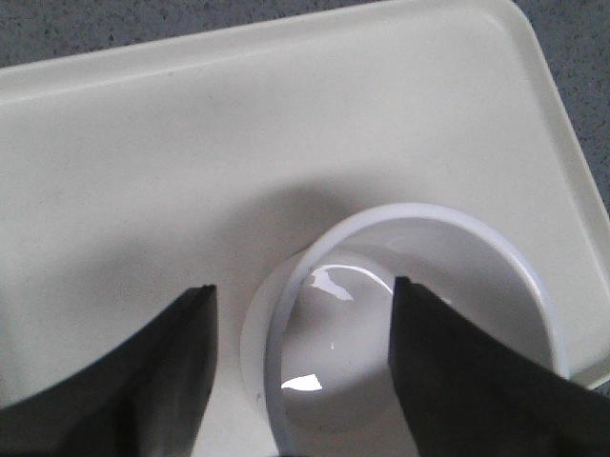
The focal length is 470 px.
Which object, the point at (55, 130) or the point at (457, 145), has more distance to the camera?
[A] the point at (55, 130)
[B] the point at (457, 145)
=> [B] the point at (457, 145)
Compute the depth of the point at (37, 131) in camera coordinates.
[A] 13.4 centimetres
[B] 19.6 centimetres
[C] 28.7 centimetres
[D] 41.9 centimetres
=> [B] 19.6 centimetres
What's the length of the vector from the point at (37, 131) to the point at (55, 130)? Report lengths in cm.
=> 0.7 centimetres
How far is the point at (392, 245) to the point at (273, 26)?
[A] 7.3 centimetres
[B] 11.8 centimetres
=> [B] 11.8 centimetres
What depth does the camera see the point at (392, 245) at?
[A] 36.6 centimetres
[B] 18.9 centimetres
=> [B] 18.9 centimetres
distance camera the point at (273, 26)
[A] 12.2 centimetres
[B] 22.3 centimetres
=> [B] 22.3 centimetres
